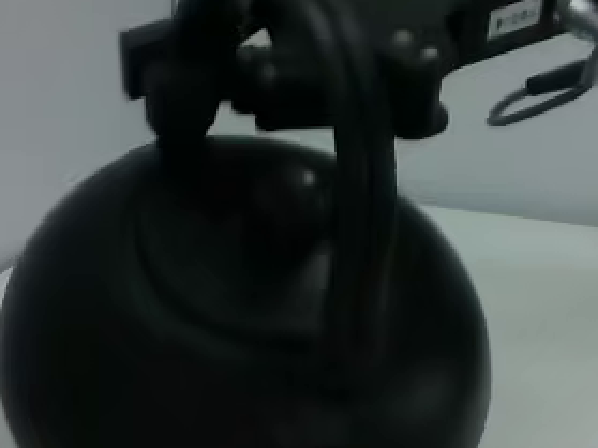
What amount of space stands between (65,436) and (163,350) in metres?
0.032

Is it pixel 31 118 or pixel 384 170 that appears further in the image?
pixel 31 118

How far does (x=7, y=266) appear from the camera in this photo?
0.726 m

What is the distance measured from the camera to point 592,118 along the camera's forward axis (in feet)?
2.671

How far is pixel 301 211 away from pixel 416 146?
558 millimetres

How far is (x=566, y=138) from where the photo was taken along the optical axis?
823 mm

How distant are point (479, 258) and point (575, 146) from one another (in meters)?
0.113

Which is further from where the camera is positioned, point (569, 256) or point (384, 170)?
point (569, 256)

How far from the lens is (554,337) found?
2.148 ft

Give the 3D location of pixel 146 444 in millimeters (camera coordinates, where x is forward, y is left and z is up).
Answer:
(296, 35, -51)

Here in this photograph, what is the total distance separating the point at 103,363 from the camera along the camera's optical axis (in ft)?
0.988

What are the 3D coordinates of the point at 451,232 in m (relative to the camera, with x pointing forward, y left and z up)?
(0.805, -0.093, -0.005)

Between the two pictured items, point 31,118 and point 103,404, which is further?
point 31,118

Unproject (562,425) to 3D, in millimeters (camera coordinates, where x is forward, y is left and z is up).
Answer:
(564, -112, -86)

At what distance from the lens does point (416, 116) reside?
309 mm

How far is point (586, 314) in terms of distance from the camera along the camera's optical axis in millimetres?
686

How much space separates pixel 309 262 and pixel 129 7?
21.20 inches

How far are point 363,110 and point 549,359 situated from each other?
0.367 m

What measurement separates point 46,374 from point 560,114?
568 millimetres

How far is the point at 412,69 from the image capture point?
303 mm

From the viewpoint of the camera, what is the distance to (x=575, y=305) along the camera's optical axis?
2.283 feet
